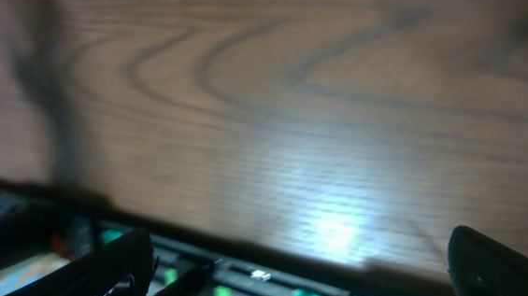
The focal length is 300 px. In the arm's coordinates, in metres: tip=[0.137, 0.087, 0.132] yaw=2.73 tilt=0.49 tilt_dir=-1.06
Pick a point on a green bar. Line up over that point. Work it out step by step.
Green bar: at (222, 294)
Where the gripper would land: (374, 162)
Gap right in the image ≈ -0.135 m
Gap up in the image ≈ -0.142 m
Image right, in the arm's axes = (cos(yaw), sin(yaw)) = (cos(2.73), sin(2.73)) = (-0.916, 0.400)
Image up, in the arm's axes = (-sin(yaw), cos(yaw)) = (-0.400, -0.916)
Move = gap right × image right + gap up × image up = -0.135 × (-0.916, 0.400) + (-0.142) × (-0.400, -0.916) = (0.180, 0.076) m
New position = tip + move = (0.137, 0.087) + (0.180, 0.076) = (0.317, 0.163) m
Length of the move = √(0.180² + 0.076²) = 0.195 m
Lined up before moving (within 0.02 m)? 0.195 ≥ 0.02, so no
